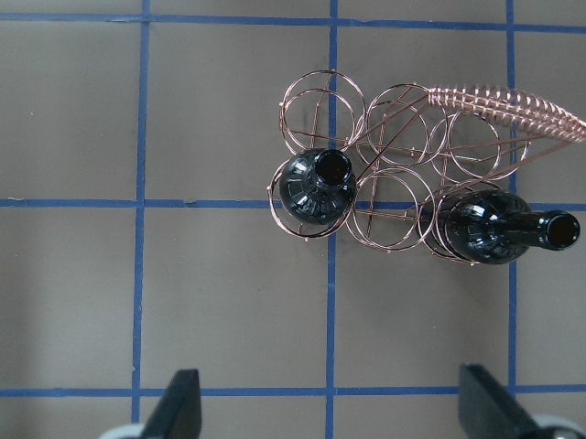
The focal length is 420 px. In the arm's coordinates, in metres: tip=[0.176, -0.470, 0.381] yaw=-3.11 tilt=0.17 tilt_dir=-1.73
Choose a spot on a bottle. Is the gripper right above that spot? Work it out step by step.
Bottle: pixel (318, 180)
Where the gripper would land: (296, 287)
Error right in the image ≈ 0.009 m
Error up in the image ≈ 0.095 m
Image right, in the arm's axes = (cos(yaw), sin(yaw)) = (cos(-3.11), sin(-3.11)) = (-1.000, -0.032)
Image up, in the arm's axes = (-sin(yaw), cos(yaw)) = (0.032, -1.000)
Move = error right × image right + error up × image up = 0.009 × (-1.000, -0.032) + 0.095 × (0.032, -1.000) = (-0.006, -0.095) m
Target = tip + move = (0.176, -0.470) + (-0.006, -0.095) = (0.170, -0.565) m
Length of the move = √((-0.006)² + (-0.095)²) = 0.095 m
Lined up (within 0.02 m)? 0.095 ≥ 0.02, so no
